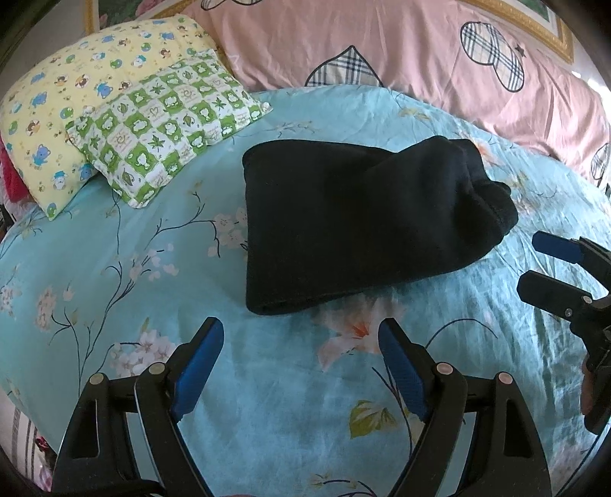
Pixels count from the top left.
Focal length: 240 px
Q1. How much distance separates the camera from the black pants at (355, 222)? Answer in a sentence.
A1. The black pants at (355, 222) appears at a camera distance of 16.6 centimeters.

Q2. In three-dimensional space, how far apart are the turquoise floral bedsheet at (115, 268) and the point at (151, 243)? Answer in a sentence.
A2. A string stretched from the turquoise floral bedsheet at (115, 268) to the point at (151, 243) would measure 5.6 centimeters.

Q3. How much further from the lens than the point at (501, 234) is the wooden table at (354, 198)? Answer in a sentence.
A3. I can't see the wooden table here.

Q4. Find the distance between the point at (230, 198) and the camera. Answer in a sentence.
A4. The z-distance from the camera to the point at (230, 198) is 26.9 centimeters.

